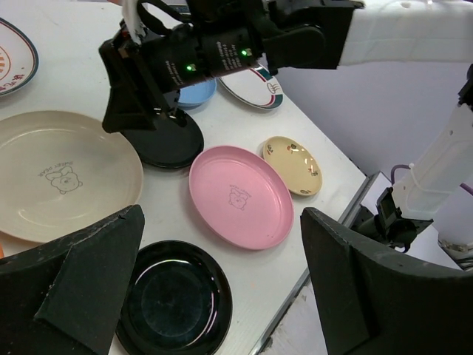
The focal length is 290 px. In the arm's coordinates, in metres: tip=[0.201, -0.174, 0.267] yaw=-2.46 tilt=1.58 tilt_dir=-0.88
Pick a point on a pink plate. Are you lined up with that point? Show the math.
Pink plate: at (240, 196)
Where the gripper would land if it went straight down: (121, 324)
Error right in the picture ≈ 0.148 m
Error up in the picture ≈ 0.227 m
Picture right, in the arm's axes = (cos(yaw), sin(yaw)) = (cos(-2.46), sin(-2.46)) = (-0.777, -0.630)
Picture up, in the arm's axes = (-sin(yaw), cos(yaw)) = (0.630, -0.777)
Move = error right × picture right + error up × picture up = 0.148 × (-0.777, -0.630) + 0.227 × (0.630, -0.777) = (0.028, -0.270) m
New position = tip + move = (0.201, -0.174) + (0.028, -0.270) = (0.229, -0.444) m
Distance to move = √(0.028² + (-0.270)²) = 0.271 m
Lined up (within 0.02 m)? 0.271 ≥ 0.02, so no
